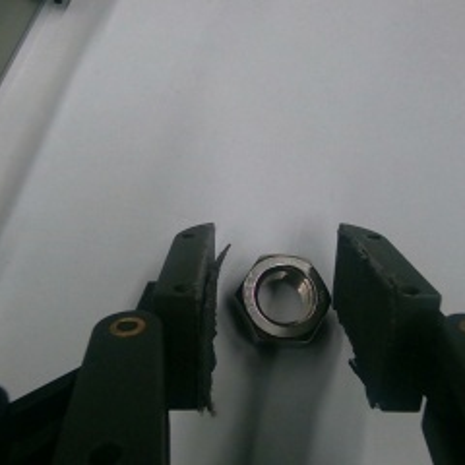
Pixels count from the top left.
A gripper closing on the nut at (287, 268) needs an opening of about 2.0 centimetres.
